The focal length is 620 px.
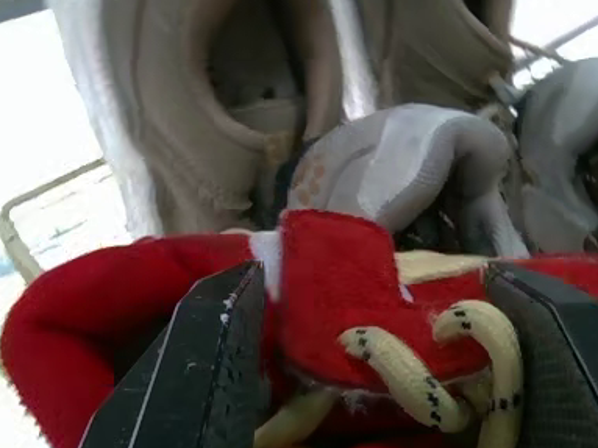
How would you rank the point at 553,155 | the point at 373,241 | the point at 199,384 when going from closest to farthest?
the point at 199,384, the point at 373,241, the point at 553,155

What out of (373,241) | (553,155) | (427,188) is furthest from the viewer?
(553,155)

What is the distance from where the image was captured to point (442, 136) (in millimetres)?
155

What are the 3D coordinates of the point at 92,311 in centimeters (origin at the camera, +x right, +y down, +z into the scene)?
(-3.2, 1.3, 9.6)

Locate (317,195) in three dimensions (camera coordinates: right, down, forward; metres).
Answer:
(0.006, -0.008, 0.177)

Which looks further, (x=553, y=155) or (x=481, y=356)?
(x=553, y=155)

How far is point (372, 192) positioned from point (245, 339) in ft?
0.267

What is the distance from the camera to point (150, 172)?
0.208 m

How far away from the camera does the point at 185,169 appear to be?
19.4 centimetres

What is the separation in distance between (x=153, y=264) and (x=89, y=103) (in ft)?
0.435

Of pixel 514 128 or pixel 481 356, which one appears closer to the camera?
pixel 481 356

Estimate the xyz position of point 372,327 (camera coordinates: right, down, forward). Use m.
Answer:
(0.011, 0.015, 0.089)

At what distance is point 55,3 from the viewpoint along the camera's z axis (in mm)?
214

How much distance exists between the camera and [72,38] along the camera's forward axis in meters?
0.210

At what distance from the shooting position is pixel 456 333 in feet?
0.272

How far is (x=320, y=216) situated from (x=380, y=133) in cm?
6.8

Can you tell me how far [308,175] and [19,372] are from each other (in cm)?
11.1

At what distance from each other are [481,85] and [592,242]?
0.074 metres

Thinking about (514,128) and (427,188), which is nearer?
(427,188)

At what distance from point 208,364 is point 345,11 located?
0.728ft

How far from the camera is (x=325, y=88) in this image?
0.210 m

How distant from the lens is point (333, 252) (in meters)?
0.102

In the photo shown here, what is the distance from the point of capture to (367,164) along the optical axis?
0.167m
